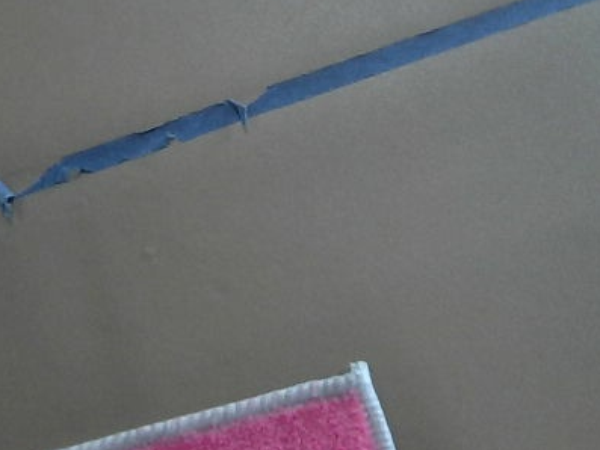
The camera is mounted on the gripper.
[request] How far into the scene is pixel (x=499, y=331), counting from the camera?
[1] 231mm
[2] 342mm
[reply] 1
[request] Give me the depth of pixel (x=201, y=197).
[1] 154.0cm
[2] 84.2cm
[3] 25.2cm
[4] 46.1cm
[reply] 3
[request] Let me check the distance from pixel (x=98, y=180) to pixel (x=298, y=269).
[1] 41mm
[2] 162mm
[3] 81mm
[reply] 3
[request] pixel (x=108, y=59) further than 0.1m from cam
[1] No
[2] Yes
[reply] 2
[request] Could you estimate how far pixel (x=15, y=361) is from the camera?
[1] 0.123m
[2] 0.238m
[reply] 2
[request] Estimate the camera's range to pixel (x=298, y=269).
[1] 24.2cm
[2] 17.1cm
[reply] 1
